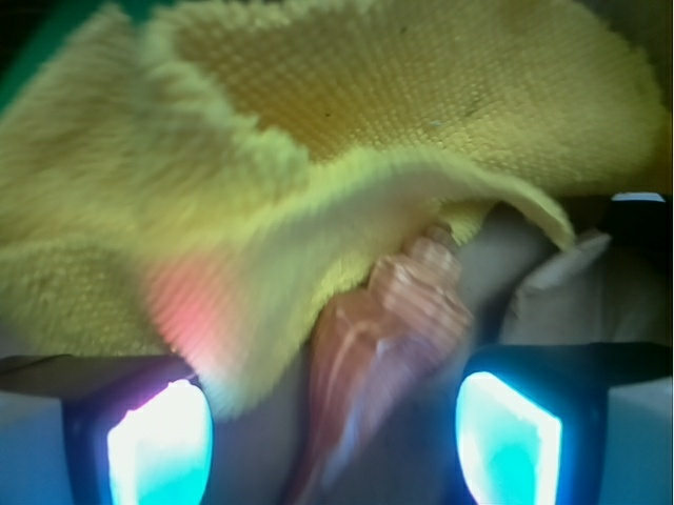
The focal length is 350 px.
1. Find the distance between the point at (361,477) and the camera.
The depth is 8.7 cm.
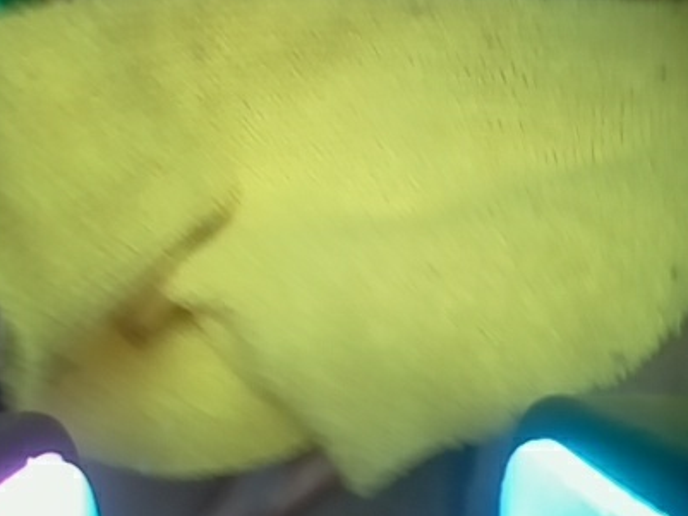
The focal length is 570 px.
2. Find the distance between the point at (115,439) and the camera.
The depth is 8.6 cm.
